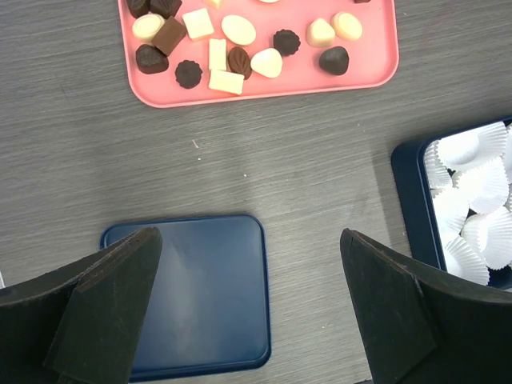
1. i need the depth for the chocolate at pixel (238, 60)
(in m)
Close to 0.341 m.
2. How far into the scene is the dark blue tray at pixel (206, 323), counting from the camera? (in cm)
37.1 cm from the camera.
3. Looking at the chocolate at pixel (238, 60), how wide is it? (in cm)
Probably around 2.9 cm.
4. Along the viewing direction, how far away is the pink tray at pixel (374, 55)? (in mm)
I'd say 368 mm.
